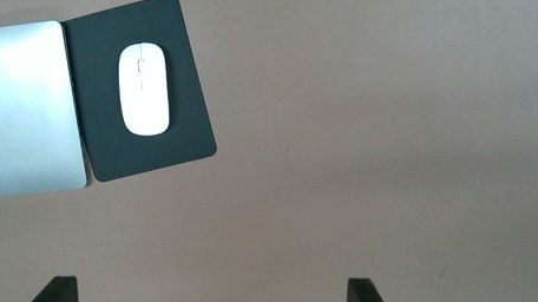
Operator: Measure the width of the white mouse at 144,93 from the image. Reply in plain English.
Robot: I'd put it at 58 mm.
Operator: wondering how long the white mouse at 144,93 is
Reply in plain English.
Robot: Around 111 mm, longest side.
